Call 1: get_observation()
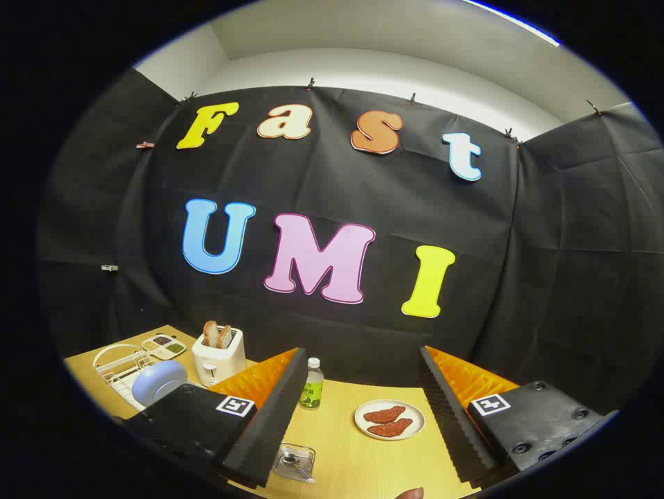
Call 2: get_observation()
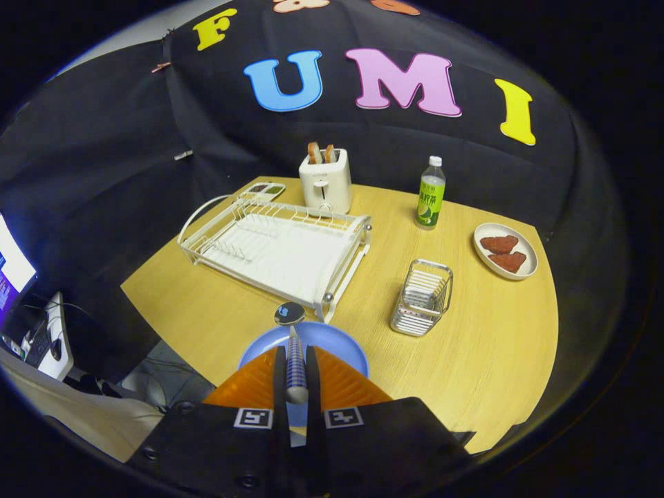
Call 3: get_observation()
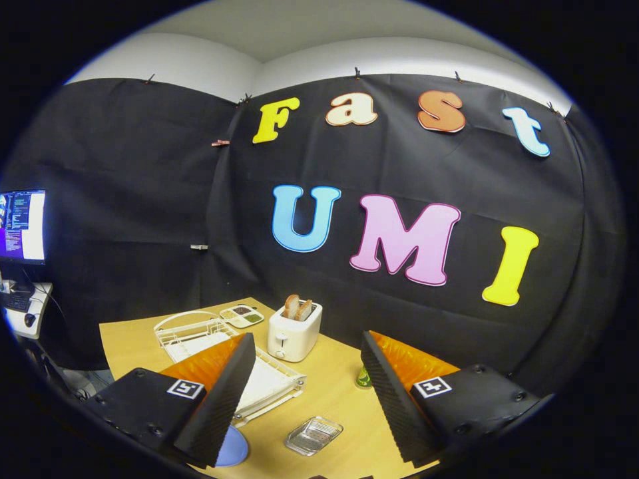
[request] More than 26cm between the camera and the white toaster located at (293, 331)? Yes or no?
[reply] yes
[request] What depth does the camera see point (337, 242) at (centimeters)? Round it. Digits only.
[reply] 79
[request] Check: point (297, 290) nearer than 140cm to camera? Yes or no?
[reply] yes
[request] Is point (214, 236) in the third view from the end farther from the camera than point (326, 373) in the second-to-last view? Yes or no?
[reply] yes
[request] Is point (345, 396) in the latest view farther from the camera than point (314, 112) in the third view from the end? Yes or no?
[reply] no
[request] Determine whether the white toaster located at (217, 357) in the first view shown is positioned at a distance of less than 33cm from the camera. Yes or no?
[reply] no
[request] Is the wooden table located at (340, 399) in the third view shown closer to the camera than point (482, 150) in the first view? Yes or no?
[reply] yes
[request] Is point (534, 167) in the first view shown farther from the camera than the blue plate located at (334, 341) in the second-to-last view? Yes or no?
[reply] yes
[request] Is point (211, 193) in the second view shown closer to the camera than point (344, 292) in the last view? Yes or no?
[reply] no
